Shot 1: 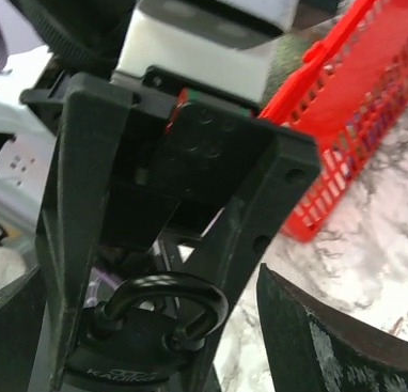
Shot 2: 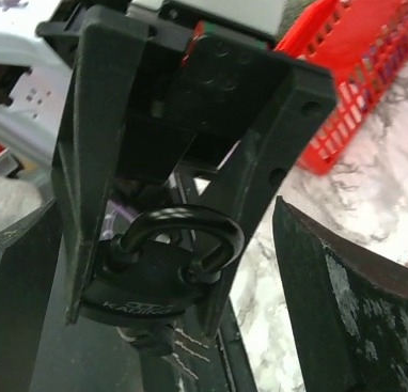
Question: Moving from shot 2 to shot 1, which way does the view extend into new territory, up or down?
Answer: up

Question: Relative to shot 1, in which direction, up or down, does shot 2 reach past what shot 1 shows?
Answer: down

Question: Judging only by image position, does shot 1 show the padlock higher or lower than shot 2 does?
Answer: lower

